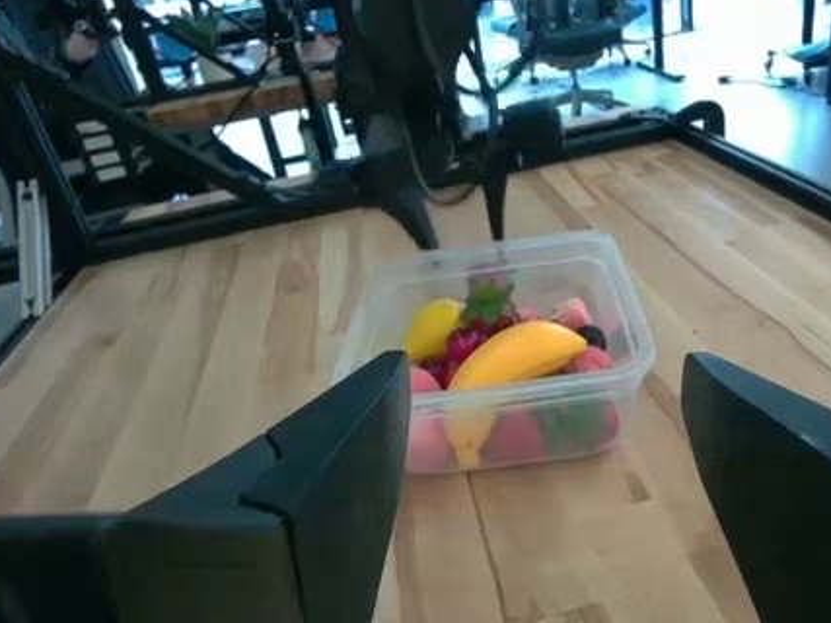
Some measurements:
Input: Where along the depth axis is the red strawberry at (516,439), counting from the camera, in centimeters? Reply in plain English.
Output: The distance from the camera to the red strawberry at (516,439) is 33.1 cm.
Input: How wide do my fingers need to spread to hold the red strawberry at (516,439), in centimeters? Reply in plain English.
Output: Measured across, the red strawberry at (516,439) comes to 2.9 cm.
